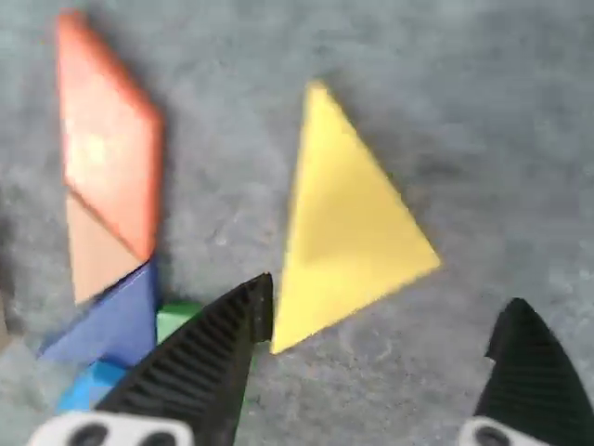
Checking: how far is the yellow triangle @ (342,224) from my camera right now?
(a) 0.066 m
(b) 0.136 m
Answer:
b
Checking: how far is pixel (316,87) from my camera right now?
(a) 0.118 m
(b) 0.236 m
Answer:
a
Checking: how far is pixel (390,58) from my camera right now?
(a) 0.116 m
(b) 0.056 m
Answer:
a
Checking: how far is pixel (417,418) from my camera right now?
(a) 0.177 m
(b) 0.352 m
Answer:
a
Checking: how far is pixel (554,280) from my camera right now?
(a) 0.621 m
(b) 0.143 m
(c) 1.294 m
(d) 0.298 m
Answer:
b
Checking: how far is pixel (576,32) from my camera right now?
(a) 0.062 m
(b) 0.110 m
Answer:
b
